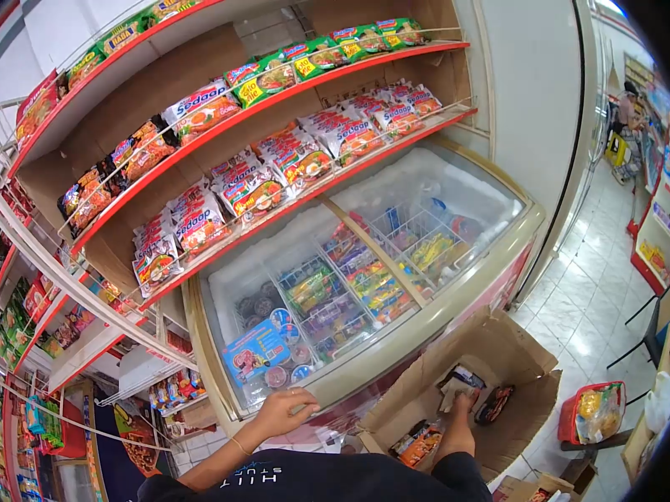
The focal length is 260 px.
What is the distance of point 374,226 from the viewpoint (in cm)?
98.4

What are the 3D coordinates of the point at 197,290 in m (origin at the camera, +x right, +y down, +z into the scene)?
(-0.448, 0.130, 0.750)

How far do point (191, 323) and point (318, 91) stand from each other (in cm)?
82.3

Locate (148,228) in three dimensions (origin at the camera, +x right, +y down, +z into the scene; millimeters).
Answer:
(-562, -74, 629)

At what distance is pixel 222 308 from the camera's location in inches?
31.74

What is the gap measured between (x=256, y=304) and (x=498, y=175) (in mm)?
1030

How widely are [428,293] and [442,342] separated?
0.139m

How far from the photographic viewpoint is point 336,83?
72.4cm

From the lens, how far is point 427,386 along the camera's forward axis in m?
0.739

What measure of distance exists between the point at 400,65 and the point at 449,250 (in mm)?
712

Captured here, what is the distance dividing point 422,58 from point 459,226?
0.619 metres

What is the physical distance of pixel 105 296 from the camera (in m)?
0.707

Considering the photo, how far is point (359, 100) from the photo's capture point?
2.478 feet

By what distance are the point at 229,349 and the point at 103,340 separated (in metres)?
0.536

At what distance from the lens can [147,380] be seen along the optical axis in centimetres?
76.3

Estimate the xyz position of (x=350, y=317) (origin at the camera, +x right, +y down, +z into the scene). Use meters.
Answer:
(0.051, 0.213, 0.807)

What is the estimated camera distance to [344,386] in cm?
52.3

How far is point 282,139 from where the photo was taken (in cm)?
69.0
